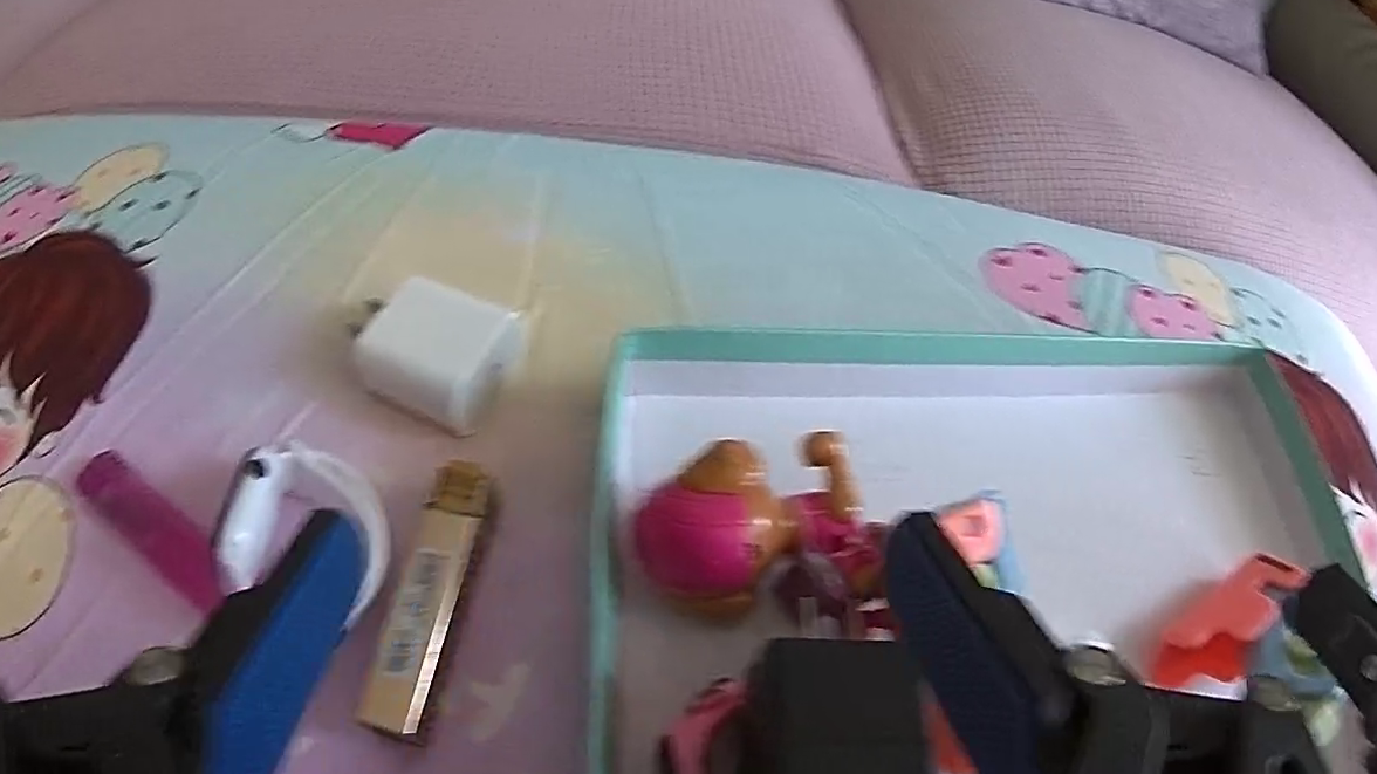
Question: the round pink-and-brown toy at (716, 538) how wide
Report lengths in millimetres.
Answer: 39 mm wide.

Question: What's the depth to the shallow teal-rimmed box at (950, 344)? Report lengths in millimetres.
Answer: 226 mm from the camera.

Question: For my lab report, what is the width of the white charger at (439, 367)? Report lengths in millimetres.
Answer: That'd be about 51 mm.

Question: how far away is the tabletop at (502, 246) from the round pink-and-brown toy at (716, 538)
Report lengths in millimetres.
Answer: That's roughly 161 mm.

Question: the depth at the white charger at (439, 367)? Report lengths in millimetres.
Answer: Close to 219 mm.

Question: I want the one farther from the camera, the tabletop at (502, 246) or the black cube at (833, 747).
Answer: My answer is the tabletop.

